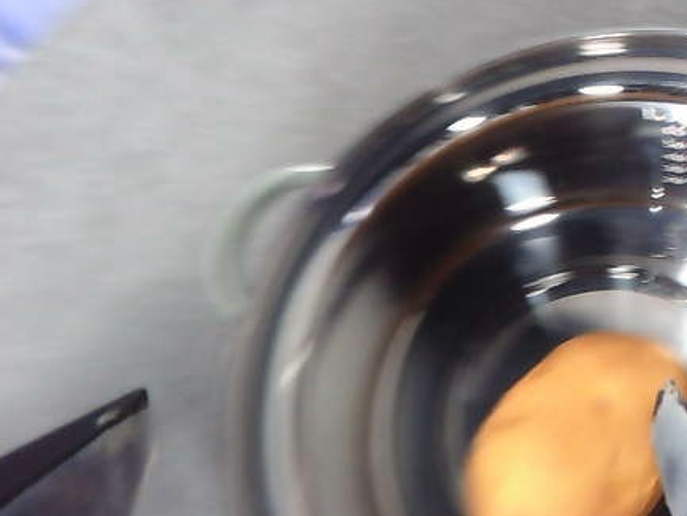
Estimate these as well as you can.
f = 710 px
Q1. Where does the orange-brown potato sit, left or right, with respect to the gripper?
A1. The orange-brown potato? right.

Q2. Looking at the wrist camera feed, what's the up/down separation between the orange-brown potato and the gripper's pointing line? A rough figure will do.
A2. Jog 7 centimetres down.

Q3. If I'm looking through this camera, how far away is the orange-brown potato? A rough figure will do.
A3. Depth: 23 centimetres.

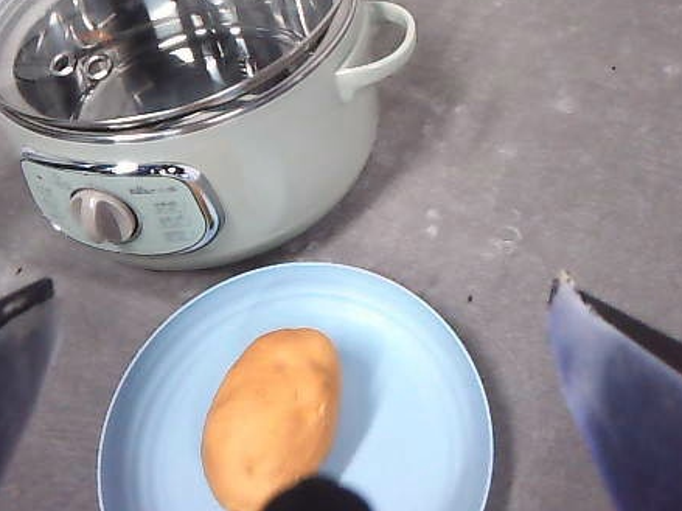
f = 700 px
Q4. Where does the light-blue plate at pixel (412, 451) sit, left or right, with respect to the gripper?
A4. The light-blue plate? right.

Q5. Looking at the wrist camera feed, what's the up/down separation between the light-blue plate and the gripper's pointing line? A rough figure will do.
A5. Jog 20 centimetres down.

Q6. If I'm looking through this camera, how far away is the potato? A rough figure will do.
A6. Depth: 33 centimetres.

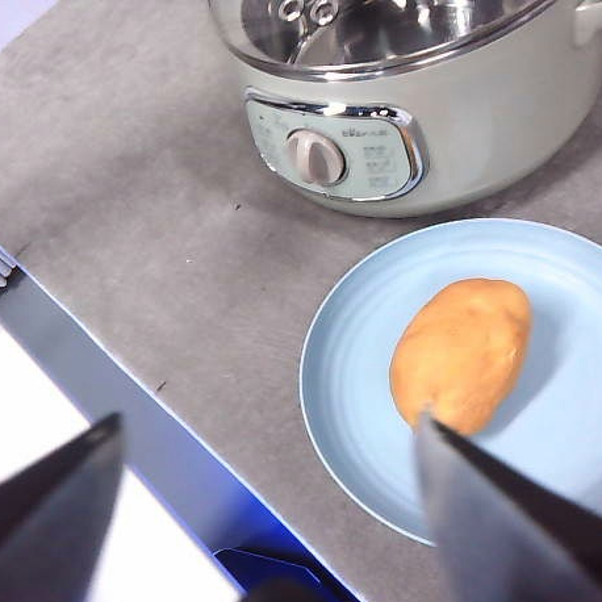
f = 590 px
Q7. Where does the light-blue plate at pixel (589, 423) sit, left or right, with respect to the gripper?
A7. The light-blue plate? right.

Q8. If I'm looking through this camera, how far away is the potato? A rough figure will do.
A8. Depth: 29 centimetres.

